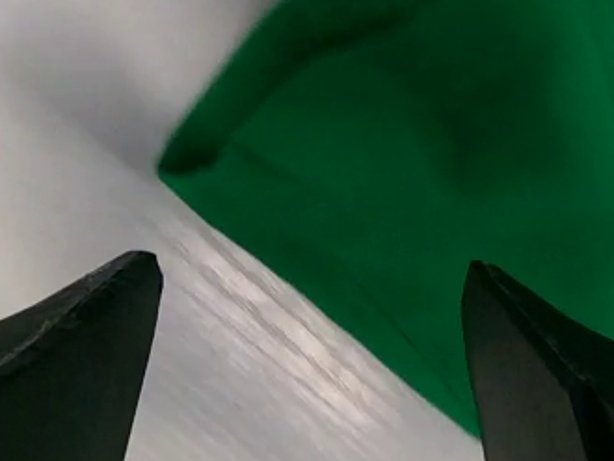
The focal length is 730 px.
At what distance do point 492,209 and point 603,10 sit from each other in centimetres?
5.2

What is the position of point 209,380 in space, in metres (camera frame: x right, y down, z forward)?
(-0.025, 0.039, 0.196)

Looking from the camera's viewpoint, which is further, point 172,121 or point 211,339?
point 211,339

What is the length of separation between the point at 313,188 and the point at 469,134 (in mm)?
38

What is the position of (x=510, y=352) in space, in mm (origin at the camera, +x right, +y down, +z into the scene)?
(30, 18, 107)

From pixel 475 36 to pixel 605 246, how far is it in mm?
67

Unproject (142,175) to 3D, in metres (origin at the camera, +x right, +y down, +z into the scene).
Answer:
(-0.037, -0.012, 0.165)

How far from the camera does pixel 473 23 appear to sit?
151mm

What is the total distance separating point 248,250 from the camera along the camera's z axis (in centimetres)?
17.7

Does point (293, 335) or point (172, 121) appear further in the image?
point (293, 335)

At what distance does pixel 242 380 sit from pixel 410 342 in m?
0.045

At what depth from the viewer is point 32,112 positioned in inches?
6.13

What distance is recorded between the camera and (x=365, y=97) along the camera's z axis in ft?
0.518

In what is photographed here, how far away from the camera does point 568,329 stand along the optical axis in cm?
10.3

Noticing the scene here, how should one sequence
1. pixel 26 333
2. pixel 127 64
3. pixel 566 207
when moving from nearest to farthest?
pixel 26 333 < pixel 127 64 < pixel 566 207

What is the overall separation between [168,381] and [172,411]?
0.010 m

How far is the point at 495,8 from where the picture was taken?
0.492ft

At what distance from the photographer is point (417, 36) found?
152mm

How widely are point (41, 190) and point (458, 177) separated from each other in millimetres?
95

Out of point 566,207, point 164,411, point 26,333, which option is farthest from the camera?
point 164,411

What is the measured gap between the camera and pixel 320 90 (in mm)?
156

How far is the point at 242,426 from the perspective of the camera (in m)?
0.205

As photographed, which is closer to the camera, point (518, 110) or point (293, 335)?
point (518, 110)
